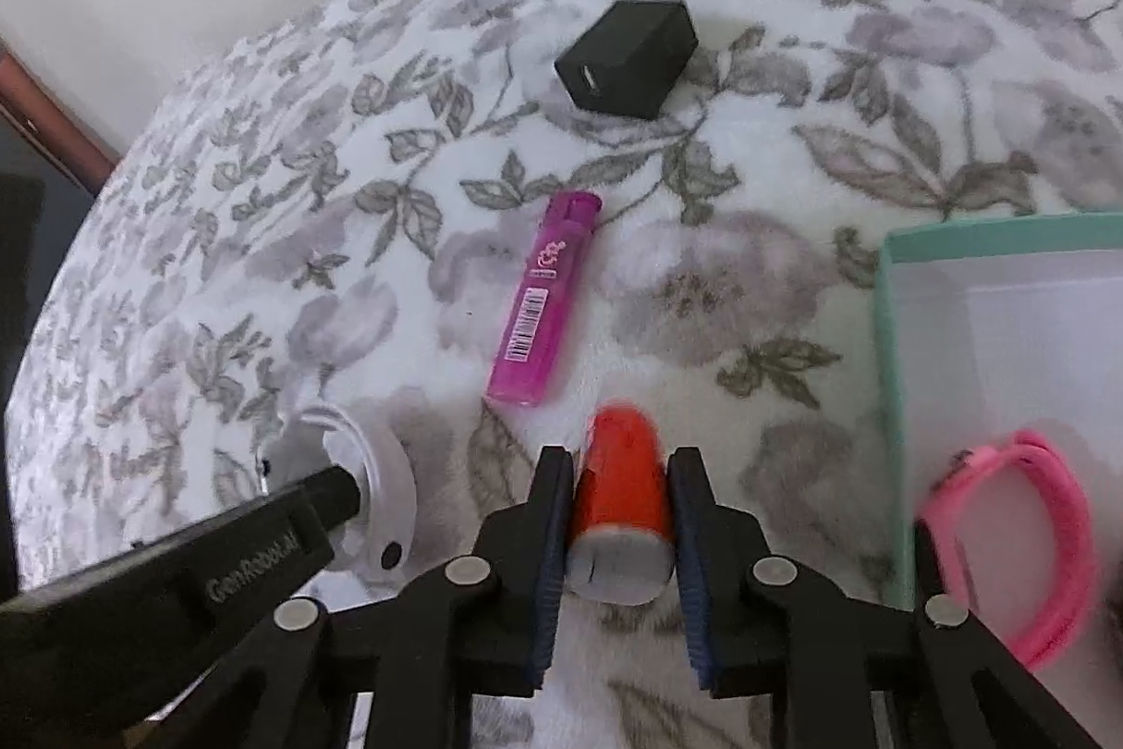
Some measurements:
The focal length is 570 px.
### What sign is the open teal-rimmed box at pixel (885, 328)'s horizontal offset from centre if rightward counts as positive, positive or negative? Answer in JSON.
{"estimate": "positive"}

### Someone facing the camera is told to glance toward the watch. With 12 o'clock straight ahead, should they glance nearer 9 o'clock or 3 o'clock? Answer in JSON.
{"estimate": "3 o'clock"}

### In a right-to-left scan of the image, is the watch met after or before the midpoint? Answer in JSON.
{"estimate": "after"}

